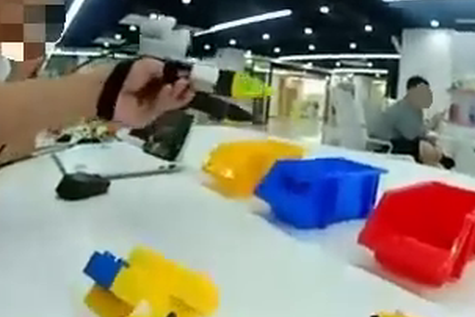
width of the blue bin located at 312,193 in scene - 18 cm
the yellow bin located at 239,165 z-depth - 57 cm
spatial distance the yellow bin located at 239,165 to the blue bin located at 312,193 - 19 cm
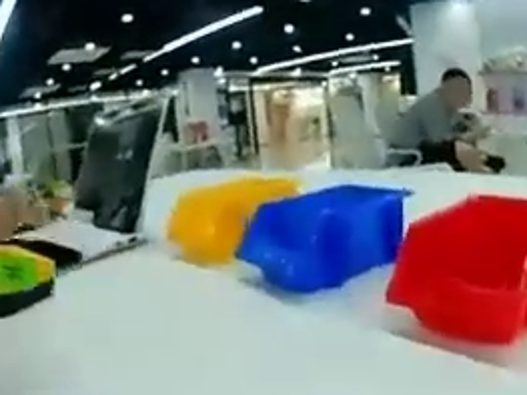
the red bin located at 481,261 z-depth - 39 cm
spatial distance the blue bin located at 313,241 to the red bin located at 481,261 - 17 cm
